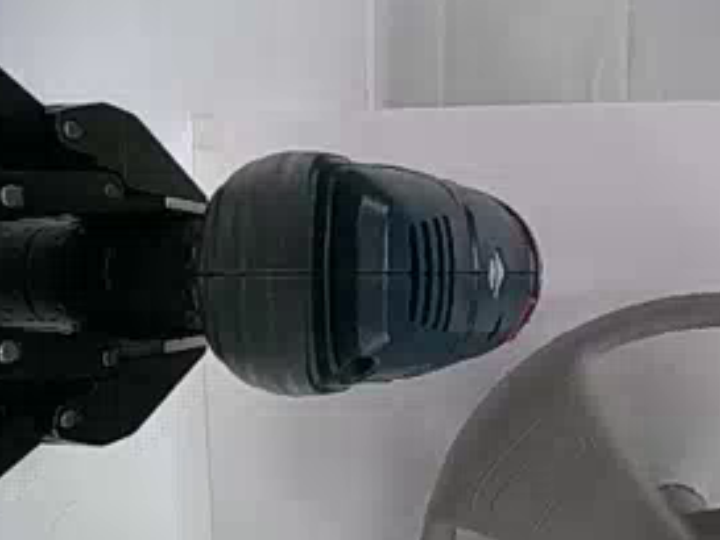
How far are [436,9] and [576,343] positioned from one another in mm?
773

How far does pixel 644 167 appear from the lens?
311 mm

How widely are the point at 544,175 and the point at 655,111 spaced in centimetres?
7.2

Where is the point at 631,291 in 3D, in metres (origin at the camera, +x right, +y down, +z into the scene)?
(0.160, 0.012, 0.318)

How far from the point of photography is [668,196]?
309 millimetres

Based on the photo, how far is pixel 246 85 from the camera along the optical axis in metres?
0.451

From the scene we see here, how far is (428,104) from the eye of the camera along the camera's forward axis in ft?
2.927

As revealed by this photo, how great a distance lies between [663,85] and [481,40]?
11.34 inches

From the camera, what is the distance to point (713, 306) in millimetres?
228

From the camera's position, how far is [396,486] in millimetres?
362

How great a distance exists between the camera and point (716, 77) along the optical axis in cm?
79.9

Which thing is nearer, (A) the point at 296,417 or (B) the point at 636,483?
(B) the point at 636,483

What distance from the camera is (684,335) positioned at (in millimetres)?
315

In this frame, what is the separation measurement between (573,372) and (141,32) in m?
0.285

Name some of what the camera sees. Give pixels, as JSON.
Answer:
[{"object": "drill", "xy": [404, 270]}]

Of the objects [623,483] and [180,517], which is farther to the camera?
[180,517]

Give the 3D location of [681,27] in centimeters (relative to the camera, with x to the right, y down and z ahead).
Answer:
(48.7, -36.9, 80.5)

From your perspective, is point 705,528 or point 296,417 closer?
point 705,528
